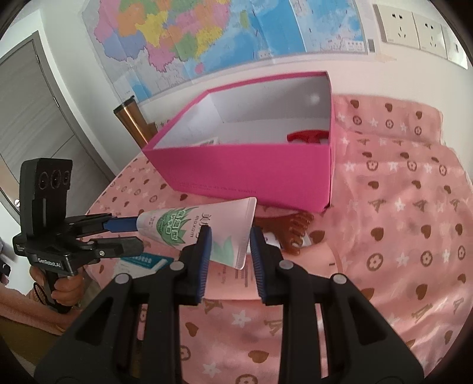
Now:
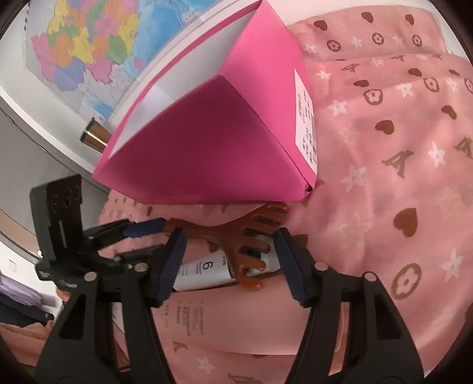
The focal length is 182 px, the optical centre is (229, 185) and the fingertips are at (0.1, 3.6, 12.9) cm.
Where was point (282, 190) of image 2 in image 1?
[310, 205]
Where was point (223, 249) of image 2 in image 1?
[274, 233]
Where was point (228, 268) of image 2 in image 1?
[278, 242]
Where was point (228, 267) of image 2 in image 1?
[278, 242]
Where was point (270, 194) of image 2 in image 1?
[300, 205]
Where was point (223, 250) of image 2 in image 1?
[274, 233]
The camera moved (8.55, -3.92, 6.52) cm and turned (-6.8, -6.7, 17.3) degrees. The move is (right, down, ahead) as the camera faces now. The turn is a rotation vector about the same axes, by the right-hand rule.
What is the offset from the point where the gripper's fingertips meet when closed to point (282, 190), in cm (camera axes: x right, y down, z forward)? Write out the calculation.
In image 1: (310, 205)
Lens distortion: too large to triangulate
Depth by eye ≈ 11.5 cm
Right of the camera ≈ 3.5 cm
Down from the camera ≈ 0.4 cm
Offset = (right, down, depth) - fingertips = (3.5, 0.4, 11.5) - (0.1, 3.6, 12.9) = (3.4, -3.2, -1.4) cm
If I closed now, would that point be between the fingertips? no
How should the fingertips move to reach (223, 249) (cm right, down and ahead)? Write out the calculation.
In image 1: (274, 233)
Lens distortion: small
Corrected for the turn = (274, 233) rotated by (6.8, 6.7, -17.3) degrees = (305, 193)
Disparity in x = 305 - 223 = 82 px
Pixels from centre = 305 - 229 = 76 px
Depth = (focal length * move right - pixels from centre * move ahead) / disparity = (182 * 8.55 - 76 * 6.52) / 82 = (1556.1 - 495.52) / 82 = 1060.58 / 82 = 12.9 cm
Right of the camera ≈ -0.4 cm
Down from the camera ≈ 4.8 cm
Offset = (right, down, depth) - fingertips = (-0.4, 4.8, 12.9) - (0.1, 3.6, 12.9) = (-0.5, 1.2, 0.0) cm
If I closed now, would that point be between the fingertips? maybe
